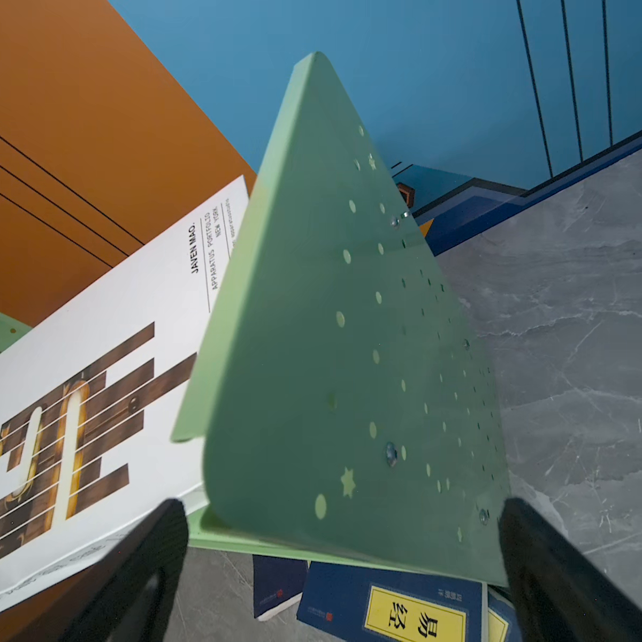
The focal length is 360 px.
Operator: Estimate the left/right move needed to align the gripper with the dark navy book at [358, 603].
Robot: Right 2.0 cm.
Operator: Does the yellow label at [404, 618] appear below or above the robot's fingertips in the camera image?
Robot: Below.
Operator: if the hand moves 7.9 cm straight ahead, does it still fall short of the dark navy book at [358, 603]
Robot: Yes.
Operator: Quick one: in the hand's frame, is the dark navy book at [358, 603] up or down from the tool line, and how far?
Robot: Down 30.0 cm.
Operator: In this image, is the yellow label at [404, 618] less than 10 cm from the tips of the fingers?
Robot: No.
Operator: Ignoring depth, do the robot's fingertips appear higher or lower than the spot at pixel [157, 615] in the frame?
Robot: Higher.
